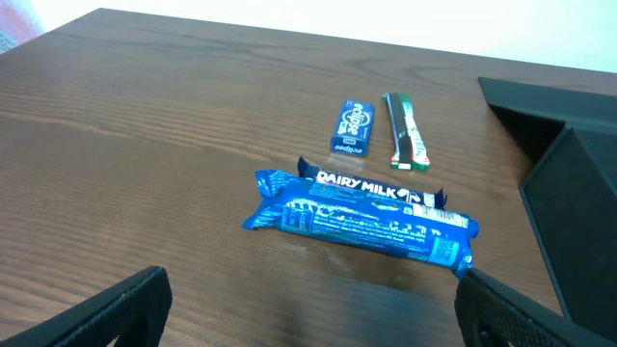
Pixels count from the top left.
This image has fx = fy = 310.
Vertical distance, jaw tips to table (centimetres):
14
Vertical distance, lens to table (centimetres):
23
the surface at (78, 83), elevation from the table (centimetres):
0
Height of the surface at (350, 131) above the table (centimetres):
2
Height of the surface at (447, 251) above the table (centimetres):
3
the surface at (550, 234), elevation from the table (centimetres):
2
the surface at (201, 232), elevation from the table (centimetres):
0
